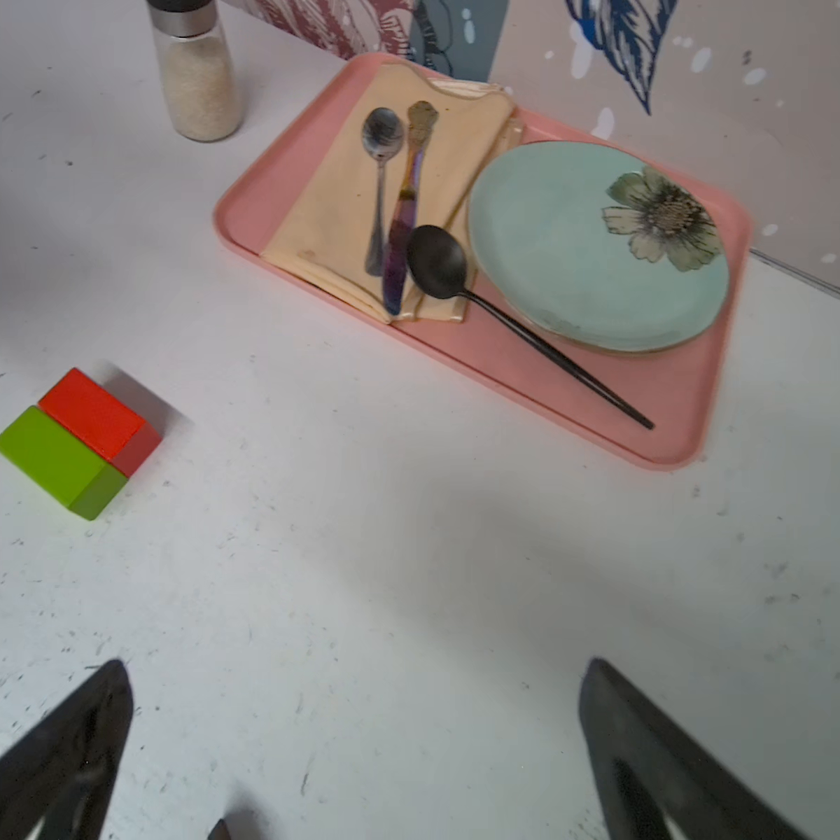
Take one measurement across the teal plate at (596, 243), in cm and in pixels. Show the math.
Physical size: about 19.7 cm
Edge pixels: (471, 190), (723, 302)
Size in the image = sqrt((723 - 471)^2 + (302 - 190)^2) = 276 px
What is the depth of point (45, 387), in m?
0.31
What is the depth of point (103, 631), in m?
0.25
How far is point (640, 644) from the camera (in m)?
0.27
